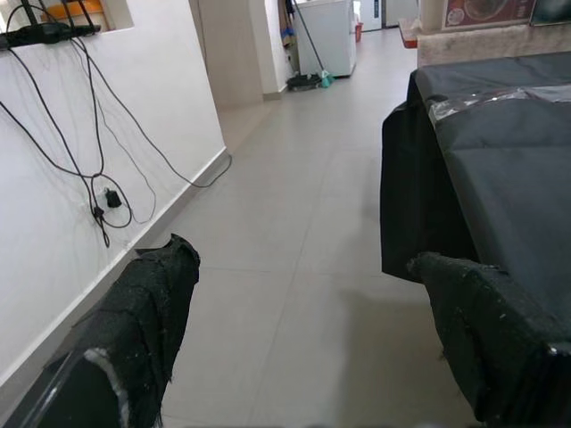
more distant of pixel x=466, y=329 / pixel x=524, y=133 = pixel x=524, y=133
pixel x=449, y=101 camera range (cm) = 43.4
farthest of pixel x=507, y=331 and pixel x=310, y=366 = pixel x=310, y=366
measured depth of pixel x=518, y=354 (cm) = 6.4
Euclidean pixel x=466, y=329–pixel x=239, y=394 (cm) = 91.6
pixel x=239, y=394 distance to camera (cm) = 88.1
